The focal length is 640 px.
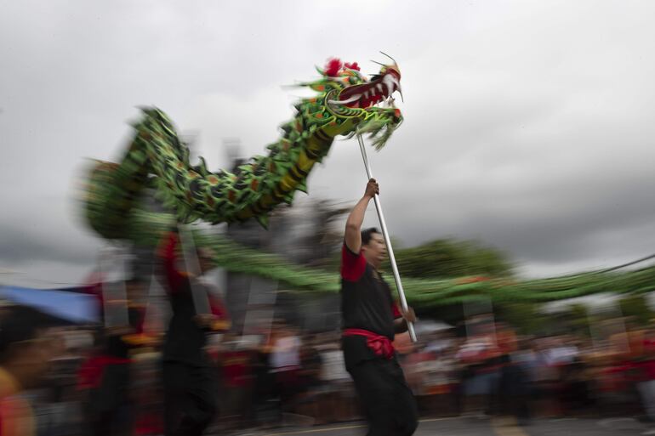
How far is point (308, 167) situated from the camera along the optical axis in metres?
4.11

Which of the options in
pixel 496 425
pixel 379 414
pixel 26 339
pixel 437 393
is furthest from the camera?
pixel 437 393

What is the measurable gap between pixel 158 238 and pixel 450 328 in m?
5.98

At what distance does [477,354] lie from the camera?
7859mm

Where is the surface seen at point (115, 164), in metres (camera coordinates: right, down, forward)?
(-1.63, -0.41, 4.94)

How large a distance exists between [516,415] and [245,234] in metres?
4.09

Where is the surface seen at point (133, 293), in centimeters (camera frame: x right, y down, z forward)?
(-161, 63, 530)

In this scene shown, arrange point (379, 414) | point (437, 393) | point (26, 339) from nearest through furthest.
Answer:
point (26, 339) < point (379, 414) < point (437, 393)

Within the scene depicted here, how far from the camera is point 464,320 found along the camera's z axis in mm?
12023

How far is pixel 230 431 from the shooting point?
7199mm

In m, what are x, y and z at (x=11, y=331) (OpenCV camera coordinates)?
(-1.10, 0.39, 2.24)

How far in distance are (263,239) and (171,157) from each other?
4.40 meters

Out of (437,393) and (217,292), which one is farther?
(437,393)

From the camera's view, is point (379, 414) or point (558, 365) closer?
point (379, 414)

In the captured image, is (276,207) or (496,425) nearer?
(276,207)

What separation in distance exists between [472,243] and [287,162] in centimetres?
1373

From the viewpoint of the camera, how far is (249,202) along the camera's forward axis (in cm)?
424

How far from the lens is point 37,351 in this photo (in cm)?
228

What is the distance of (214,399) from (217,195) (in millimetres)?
1326

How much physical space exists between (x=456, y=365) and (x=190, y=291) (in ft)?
17.2

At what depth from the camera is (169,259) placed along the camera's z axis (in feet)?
13.0

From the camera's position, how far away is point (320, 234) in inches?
404

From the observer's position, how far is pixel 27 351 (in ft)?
7.40
